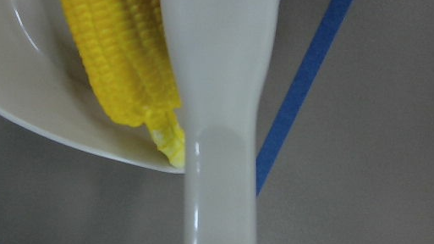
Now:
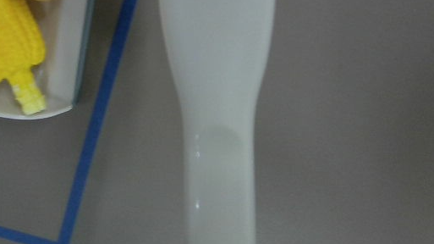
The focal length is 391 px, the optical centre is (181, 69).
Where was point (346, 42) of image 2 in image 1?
out of view
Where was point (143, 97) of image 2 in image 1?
[329, 153]
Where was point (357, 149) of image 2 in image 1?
out of view
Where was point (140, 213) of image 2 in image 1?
out of view
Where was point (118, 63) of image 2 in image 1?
[302, 105]
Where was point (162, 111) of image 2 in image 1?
[352, 175]
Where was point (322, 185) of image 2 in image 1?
out of view
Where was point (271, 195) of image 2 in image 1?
out of view
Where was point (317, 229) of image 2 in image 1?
out of view
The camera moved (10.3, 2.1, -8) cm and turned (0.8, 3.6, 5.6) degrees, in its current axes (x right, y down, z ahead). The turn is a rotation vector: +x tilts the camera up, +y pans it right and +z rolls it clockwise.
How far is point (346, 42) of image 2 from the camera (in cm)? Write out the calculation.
In image 1: out of view, so can't triangulate
Depth by eye: about 29.0 cm
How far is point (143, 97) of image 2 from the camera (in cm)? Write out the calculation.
In image 1: (329, 153)
Lens distortion: small
With the camera's turn undone = (329, 153) rotated by (-0.8, -3.6, -5.6) degrees = (309, 143)
Disparity in x = 309 - 143 = 166 px
Pixels from centre = 309 - 181 = 128 px
Depth = (focal length * move right - pixels from centre * move ahead) / disparity = (391 * 10.3 - 128 * (-8)) / 166 = (4027.3 - (-1024)) / 166 = 5051.3 / 166 = 30.4 cm
